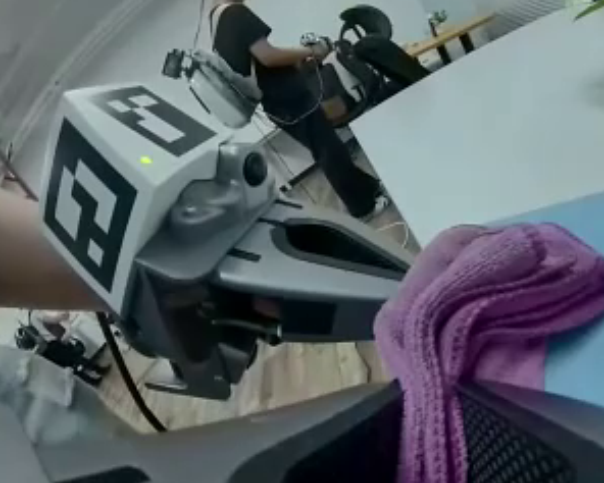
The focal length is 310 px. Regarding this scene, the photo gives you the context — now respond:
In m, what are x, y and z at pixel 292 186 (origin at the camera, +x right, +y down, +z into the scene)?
(-0.128, -0.679, 3.975)

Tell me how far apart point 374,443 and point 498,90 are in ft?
1.501

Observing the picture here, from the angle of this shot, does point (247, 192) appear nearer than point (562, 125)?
Yes

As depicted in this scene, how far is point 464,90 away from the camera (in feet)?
1.435

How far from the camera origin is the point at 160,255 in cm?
12.5

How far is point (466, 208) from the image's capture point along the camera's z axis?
215mm

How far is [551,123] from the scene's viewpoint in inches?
8.26

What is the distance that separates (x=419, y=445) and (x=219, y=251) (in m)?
0.106

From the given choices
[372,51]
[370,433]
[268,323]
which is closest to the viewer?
[370,433]

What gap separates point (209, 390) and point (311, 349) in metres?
1.517

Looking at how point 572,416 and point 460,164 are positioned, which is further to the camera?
point 460,164

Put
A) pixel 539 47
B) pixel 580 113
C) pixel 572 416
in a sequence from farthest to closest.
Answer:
pixel 539 47
pixel 580 113
pixel 572 416

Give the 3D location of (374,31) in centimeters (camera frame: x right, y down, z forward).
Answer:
(19.1, -71.0, 91.6)

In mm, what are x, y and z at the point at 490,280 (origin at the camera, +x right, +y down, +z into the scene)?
(68, 15, 98)

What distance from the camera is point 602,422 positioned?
0.145 feet

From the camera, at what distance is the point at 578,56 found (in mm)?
270

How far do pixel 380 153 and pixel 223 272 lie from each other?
0.376m

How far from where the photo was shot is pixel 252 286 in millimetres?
130

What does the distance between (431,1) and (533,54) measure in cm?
325.6

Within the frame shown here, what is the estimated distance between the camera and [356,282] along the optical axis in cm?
14.0

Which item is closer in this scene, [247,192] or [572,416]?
[572,416]

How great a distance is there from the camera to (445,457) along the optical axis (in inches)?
3.27

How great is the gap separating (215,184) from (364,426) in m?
0.128
